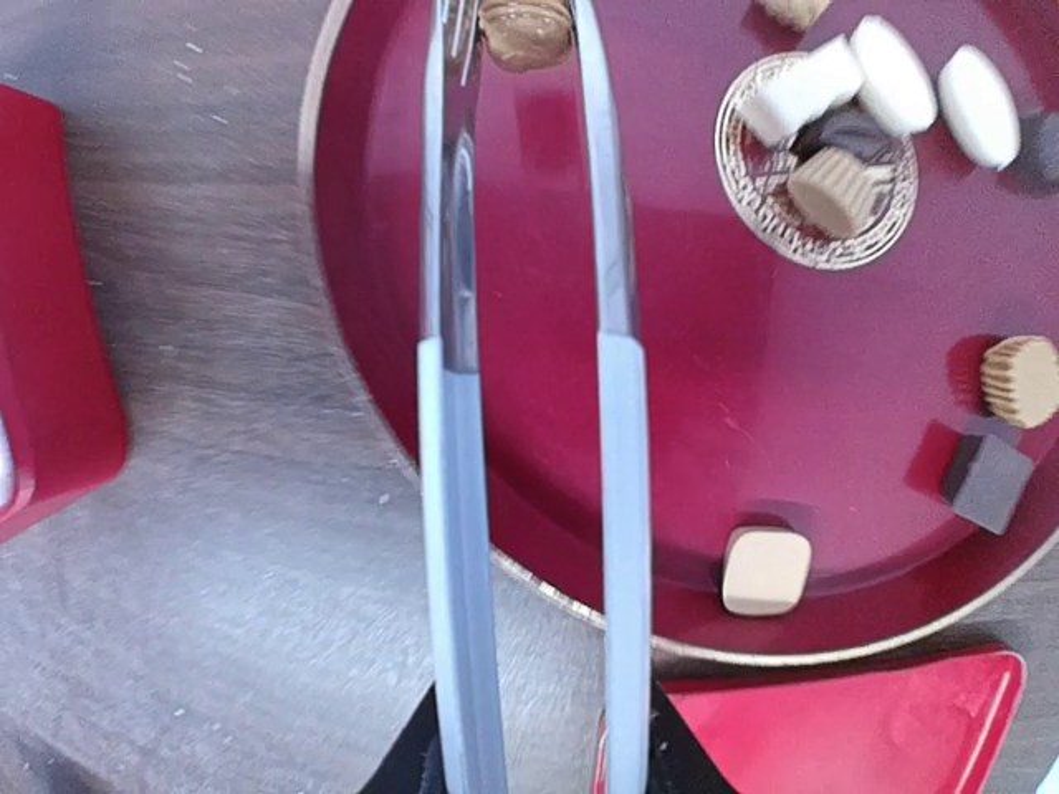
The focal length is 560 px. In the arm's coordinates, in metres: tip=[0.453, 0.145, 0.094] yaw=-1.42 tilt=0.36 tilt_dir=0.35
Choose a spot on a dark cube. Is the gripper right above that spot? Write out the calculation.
Dark cube: at (988, 480)
Going straight down, the gripper lands at: (560, 587)
Offset right in the picture ≈ 0.137 m
Offset up in the picture ≈ 0.022 m
Picture right, in the arm's axes = (cos(yaw), sin(yaw)) = (cos(-1.42), sin(-1.42)) = (0.150, -0.989)
Picture up, in the arm's axes = (-sin(yaw), cos(yaw)) = (0.989, 0.150)
Move = offset right × picture right + offset up × picture up = 0.137 × (0.150, -0.989) + 0.022 × (0.989, 0.150) = (0.042, -0.132) m
Target = tip + move = (0.453, 0.145) + (0.042, -0.132) = (0.495, 0.013) m
Distance to move = √(0.042² + (-0.132)²) = 0.139 m
Lined up (within 0.02 m)? 0.139 ≥ 0.02, so no
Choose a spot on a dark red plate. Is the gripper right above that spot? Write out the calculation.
Dark red plate: at (745, 381)
Going straight down, the gripper lands at: (560, 587)
Offset right in the picture ≈ 0.055 m
Offset up in the picture ≈ 0.053 m
Picture right, in the arm's axes = (cos(yaw), sin(yaw)) = (cos(-1.42), sin(-1.42)) = (0.150, -0.989)
Picture up, in the arm's axes = (-sin(yaw), cos(yaw)) = (0.989, 0.150)
Move = offset right × picture right + offset up × picture up = 0.055 × (0.150, -0.989) + 0.053 × (0.989, 0.150) = (0.061, -0.046) m
Target = tip + move = (0.453, 0.145) + (0.061, -0.046) = (0.514, 0.099) m
Distance to move = √(0.061² + (-0.046)²) = 0.076 m
Lined up (within 0.02 m)? 0.076 ≥ 0.02, so no
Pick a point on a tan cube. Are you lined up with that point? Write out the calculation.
Tan cube: at (765, 571)
Going straight down, the gripper lands at: (560, 587)
Offset right in the picture ≈ 0.060 m
Offset up in the picture ≈ -0.003 m
Picture right, in the arm's axes = (cos(yaw), sin(yaw)) = (cos(-1.42), sin(-1.42)) = (0.150, -0.989)
Picture up, in the arm's axes = (-sin(yaw), cos(yaw)) = (0.989, 0.150)
Move = offset right × picture right + offset up × picture up = 0.060 × (0.150, -0.989) + (-0.003) × (0.989, 0.150) = (0.006, -0.060) m
Target = tip + move = (0.453, 0.145) + (0.006, -0.060) = (0.459, 0.085) m
Distance to move = √(0.006² + (-0.060)²) = 0.060 m
Lined up (within 0.02 m)? 0.060 ≥ 0.02, so no
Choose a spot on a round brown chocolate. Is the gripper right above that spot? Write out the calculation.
Round brown chocolate: at (527, 30)
Going straight down, the gripper lands at: (560, 587)
Offset right in the picture ≈ -0.001 m
Offset up in the picture ≈ 0.120 m
Picture right, in the arm's axes = (cos(yaw), sin(yaw)) = (cos(-1.42), sin(-1.42)) = (0.150, -0.989)
Picture up, in the arm's axes = (-sin(yaw), cos(yaw)) = (0.989, 0.150)
Move = offset right × picture right + offset up × picture up = -0.001 × (0.150, -0.989) + 0.120 × (0.989, 0.150) = (0.119, 0.019) m
Target = tip + move = (0.453, 0.145) + (0.119, 0.019) = (0.572, 0.164) m
Distance to move = √(0.119² + 0.019²) = 0.121 m
Lined up (within 0.02 m)? 0.121 ≥ 0.02, so no
